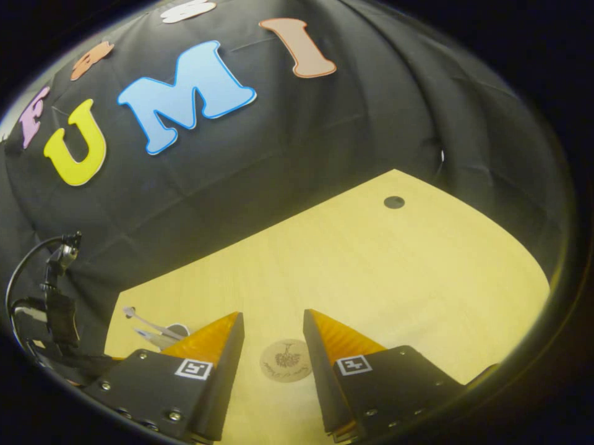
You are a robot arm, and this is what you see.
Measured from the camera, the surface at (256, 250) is 501 mm away.
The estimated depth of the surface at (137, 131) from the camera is 384 mm.
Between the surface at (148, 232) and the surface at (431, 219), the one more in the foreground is the surface at (431, 219).
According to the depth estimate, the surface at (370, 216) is 466 mm from the camera.
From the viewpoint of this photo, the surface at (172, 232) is 569 mm away.
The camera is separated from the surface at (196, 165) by 494 mm.
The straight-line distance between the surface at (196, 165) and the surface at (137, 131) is 242 mm.
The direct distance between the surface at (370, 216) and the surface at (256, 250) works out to 304 mm.
